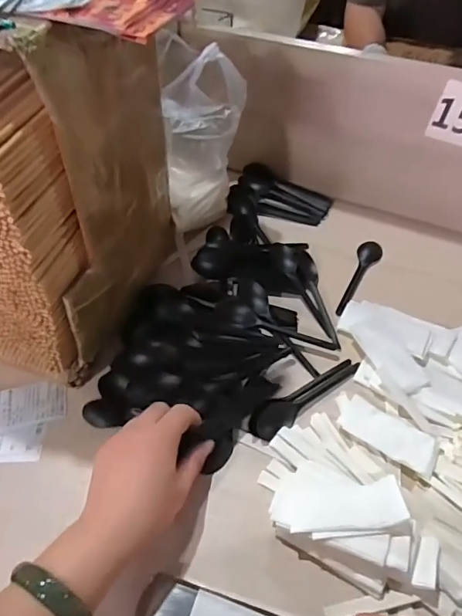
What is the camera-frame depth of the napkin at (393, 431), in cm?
45.3
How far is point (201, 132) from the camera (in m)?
0.53
